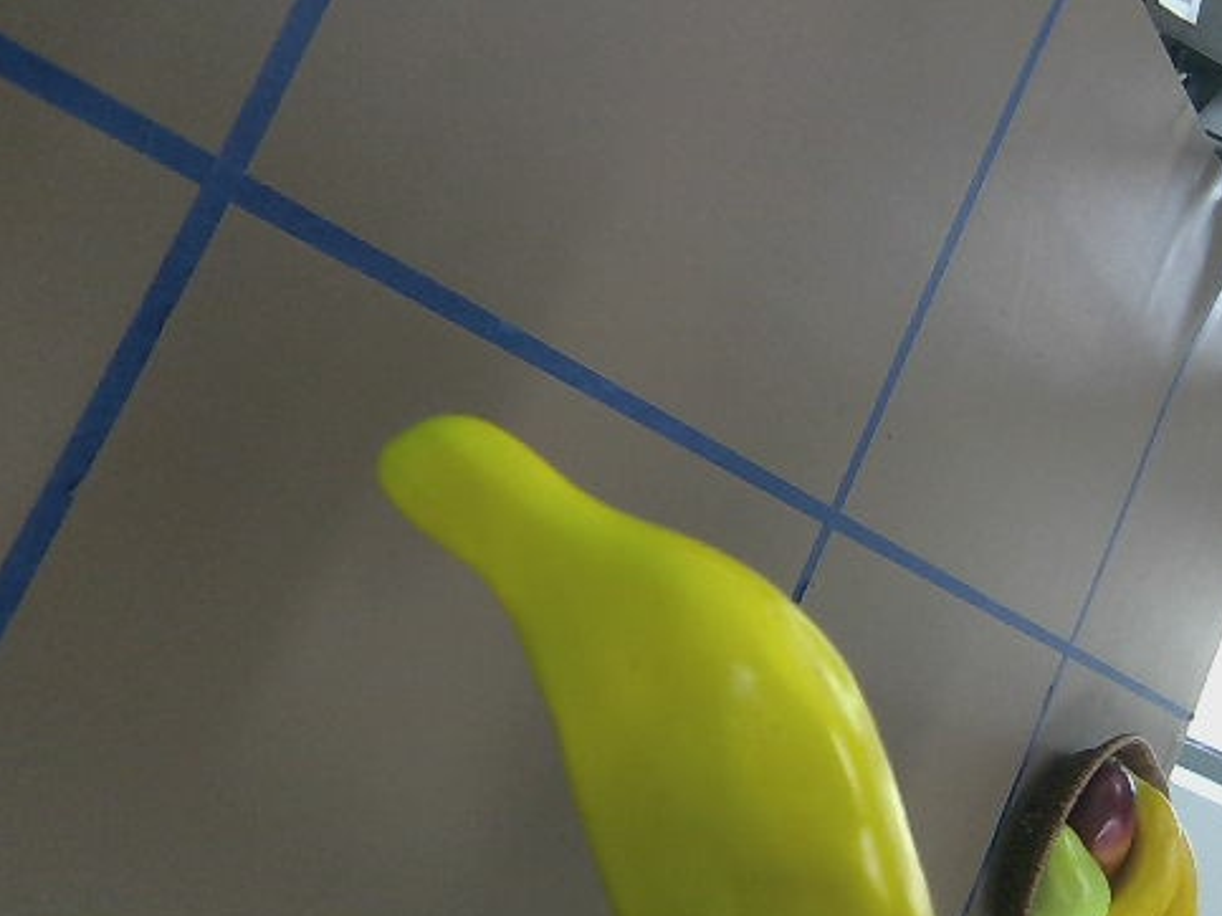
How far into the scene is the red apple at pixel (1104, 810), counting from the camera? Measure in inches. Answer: 37.1 inches
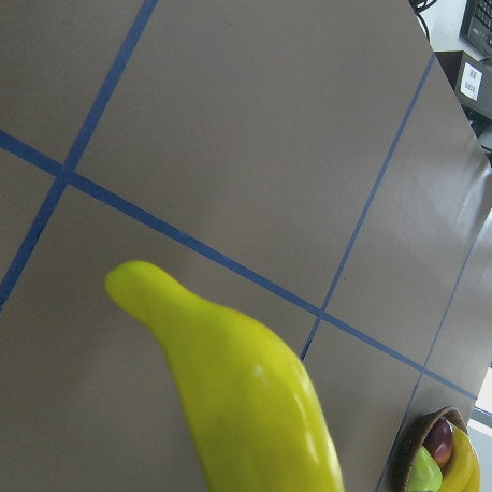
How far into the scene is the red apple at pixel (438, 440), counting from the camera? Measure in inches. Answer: 36.3 inches
